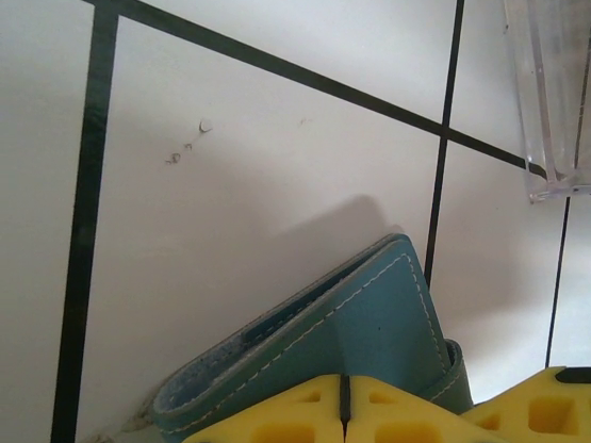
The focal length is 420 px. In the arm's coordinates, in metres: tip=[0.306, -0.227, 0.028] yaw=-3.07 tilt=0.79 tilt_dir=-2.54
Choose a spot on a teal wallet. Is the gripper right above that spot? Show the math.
Teal wallet: pixel (365, 321)
Where the gripper would land: (293, 370)
Gap right in the image ≈ 0.008 m
Gap up in the image ≈ 0.015 m
Image right, in the arm's axes = (cos(yaw), sin(yaw)) = (cos(-3.07), sin(-3.07)) = (-0.997, -0.072)
Image up, in the arm's axes = (-sin(yaw), cos(yaw)) = (0.072, -0.997)
Move = gap right · image right + gap up · image up = 0.008 · (-0.997, -0.072) + 0.015 · (0.072, -0.997) = (-0.007, -0.016) m
New position = tip + move = (0.306, -0.227) + (-0.007, -0.016) = (0.299, -0.243) m
Distance to move = √((-0.007)² + (-0.016)²) = 0.017 m
Lined up (within 0.02 m)? 0.017 < 0.02, so yes
